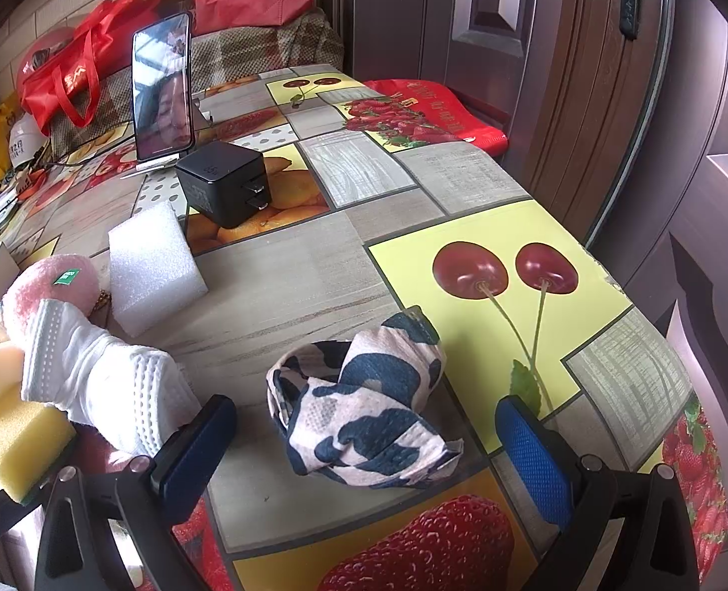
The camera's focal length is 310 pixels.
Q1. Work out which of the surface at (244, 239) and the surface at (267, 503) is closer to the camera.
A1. The surface at (267, 503), by the look of it.

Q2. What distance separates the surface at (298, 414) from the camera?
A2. Its depth is about 75 millimetres.

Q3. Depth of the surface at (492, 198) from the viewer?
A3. Estimated at 185 millimetres.

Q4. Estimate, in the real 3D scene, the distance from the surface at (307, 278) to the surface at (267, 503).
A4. 104 millimetres

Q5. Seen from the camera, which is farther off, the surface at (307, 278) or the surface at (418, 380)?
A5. My answer is the surface at (307, 278).

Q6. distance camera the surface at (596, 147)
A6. Roughly 212 millimetres.

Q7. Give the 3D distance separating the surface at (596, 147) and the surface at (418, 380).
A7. ~301 millimetres

